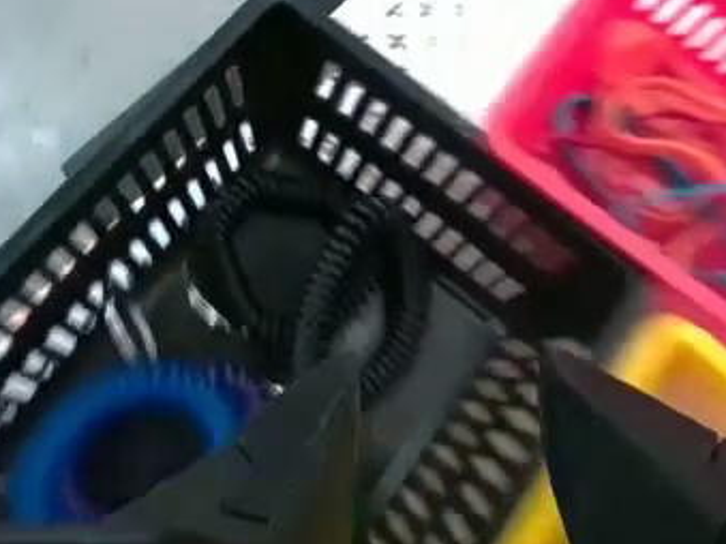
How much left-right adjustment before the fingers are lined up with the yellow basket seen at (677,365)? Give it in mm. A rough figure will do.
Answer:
Right 54 mm.
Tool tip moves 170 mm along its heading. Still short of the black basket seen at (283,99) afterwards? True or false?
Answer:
False.
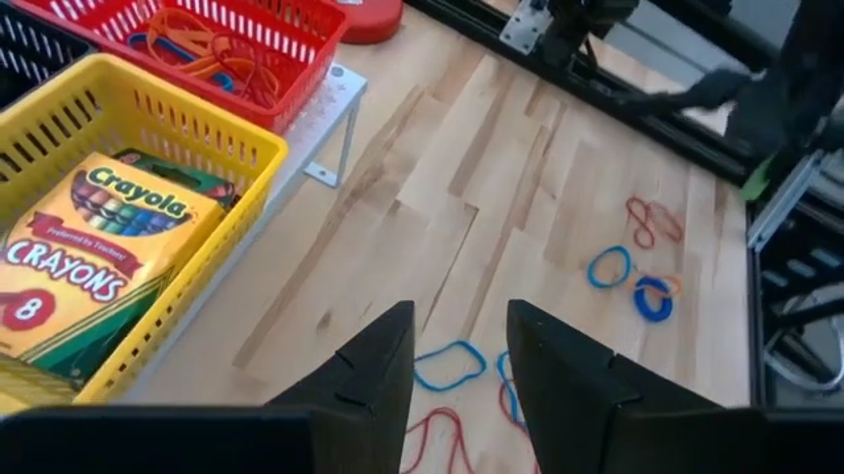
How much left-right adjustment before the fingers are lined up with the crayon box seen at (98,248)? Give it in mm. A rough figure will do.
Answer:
Left 160 mm.
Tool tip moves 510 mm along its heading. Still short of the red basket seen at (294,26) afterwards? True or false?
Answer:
False.
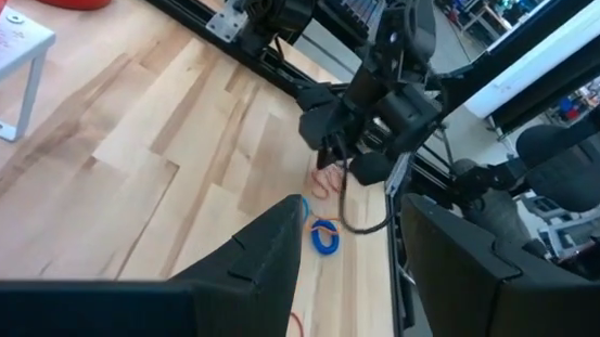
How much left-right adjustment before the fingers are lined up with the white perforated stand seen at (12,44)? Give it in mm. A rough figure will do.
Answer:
Left 237 mm.
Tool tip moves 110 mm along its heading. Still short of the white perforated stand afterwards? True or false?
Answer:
True.
